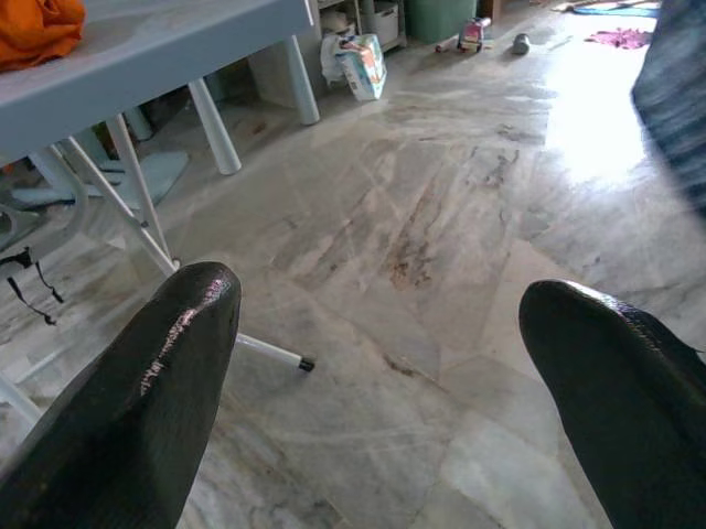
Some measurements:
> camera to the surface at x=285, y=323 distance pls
43.1 inches
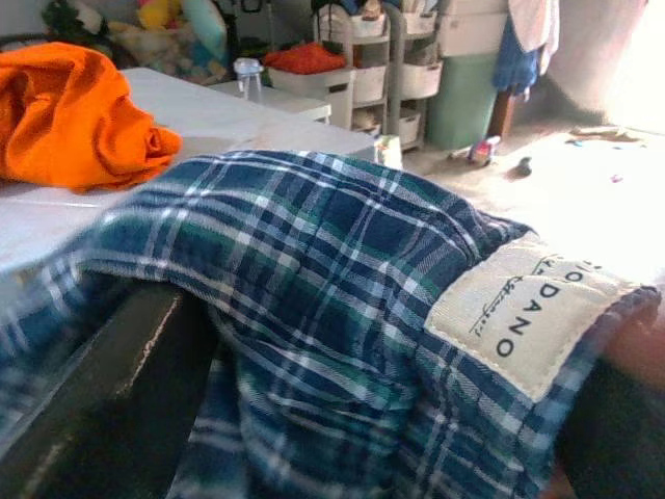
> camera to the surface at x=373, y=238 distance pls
3.4 inches
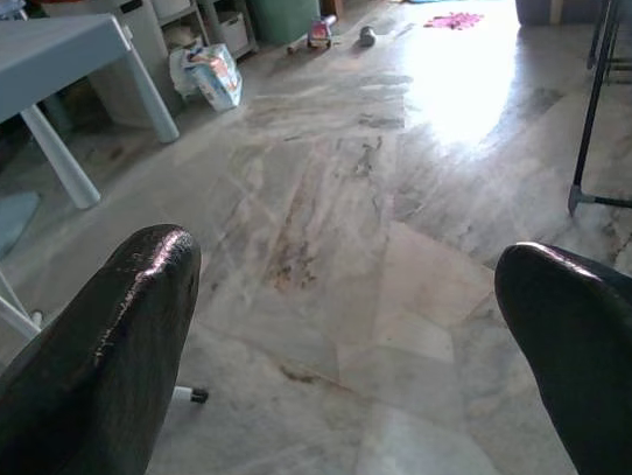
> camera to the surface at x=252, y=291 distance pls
45.8 inches
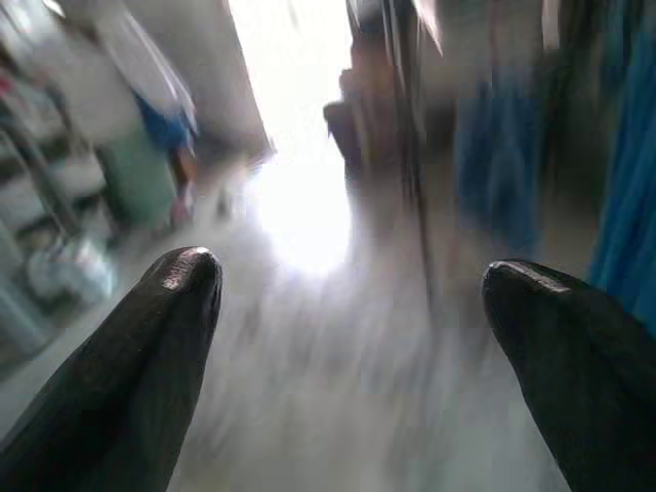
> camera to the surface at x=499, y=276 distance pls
3.6 inches
